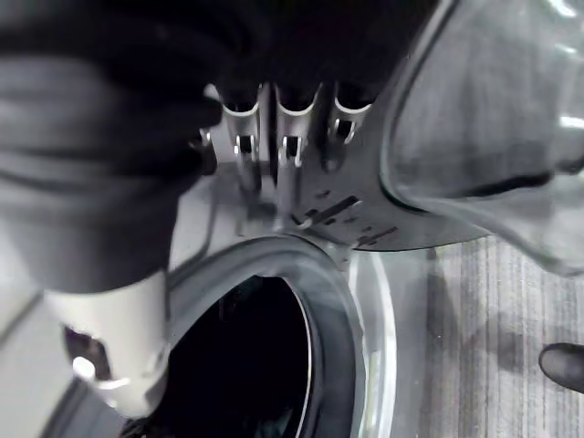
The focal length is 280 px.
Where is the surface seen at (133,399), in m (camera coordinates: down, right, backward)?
(0.048, -0.045, -0.085)

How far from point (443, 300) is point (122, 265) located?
0.642m

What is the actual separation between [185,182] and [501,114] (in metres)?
0.165

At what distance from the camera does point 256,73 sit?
0.069m

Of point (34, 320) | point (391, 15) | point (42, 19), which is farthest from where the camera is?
point (34, 320)

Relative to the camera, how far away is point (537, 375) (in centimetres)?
48.4

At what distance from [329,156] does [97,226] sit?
0.346ft

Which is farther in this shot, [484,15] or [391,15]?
[484,15]

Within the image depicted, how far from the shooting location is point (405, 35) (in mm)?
67

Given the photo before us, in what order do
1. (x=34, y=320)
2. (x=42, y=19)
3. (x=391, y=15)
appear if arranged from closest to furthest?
(x=42, y=19)
(x=391, y=15)
(x=34, y=320)

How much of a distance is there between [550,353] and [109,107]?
662 mm

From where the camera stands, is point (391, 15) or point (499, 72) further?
point (499, 72)

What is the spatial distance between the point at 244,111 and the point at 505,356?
0.634 meters

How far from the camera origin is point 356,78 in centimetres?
7.9

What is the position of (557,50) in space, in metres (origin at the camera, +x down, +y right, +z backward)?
(-0.090, 0.132, -0.136)

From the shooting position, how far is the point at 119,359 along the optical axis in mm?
74

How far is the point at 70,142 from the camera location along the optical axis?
0.046m

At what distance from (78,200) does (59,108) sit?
15 millimetres

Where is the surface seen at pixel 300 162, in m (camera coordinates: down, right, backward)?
(-0.034, 0.007, -0.135)

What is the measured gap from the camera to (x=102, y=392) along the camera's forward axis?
8.1 centimetres

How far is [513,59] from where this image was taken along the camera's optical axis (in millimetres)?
138

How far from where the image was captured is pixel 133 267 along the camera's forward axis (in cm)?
6.4

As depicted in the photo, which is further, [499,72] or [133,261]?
[499,72]
